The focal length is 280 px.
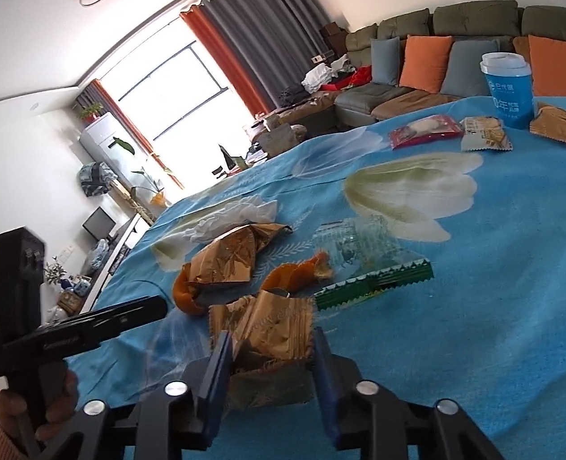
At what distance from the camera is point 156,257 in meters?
0.37

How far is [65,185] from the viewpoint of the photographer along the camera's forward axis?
7.748 ft

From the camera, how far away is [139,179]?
3221mm

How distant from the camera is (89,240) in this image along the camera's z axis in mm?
2381

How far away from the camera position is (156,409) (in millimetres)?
57

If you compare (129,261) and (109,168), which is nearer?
(129,261)

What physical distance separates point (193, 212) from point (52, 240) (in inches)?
96.77

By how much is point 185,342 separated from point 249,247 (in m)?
0.09

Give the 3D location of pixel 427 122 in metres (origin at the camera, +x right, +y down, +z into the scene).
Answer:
(0.165, -0.128, 0.268)

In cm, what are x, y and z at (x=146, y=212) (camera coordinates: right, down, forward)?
(-173.3, -27.4, 321.6)

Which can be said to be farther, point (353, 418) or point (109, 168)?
point (109, 168)

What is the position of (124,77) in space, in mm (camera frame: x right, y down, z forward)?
(-2234, -2346, 3108)

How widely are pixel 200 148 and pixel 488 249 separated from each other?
417.8 centimetres

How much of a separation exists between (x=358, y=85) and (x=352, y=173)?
7.618 ft

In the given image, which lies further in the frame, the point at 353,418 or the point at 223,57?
the point at 223,57

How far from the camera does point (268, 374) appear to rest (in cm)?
9.9

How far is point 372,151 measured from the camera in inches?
11.30

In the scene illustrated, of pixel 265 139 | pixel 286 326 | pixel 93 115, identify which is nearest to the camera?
pixel 286 326

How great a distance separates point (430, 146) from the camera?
23.6 centimetres

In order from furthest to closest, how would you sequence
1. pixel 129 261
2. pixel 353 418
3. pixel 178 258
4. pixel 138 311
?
pixel 129 261, pixel 178 258, pixel 138 311, pixel 353 418

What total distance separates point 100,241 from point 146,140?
1.74 meters

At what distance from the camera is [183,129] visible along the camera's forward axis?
145.74 inches

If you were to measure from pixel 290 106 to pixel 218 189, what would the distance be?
8.126 feet
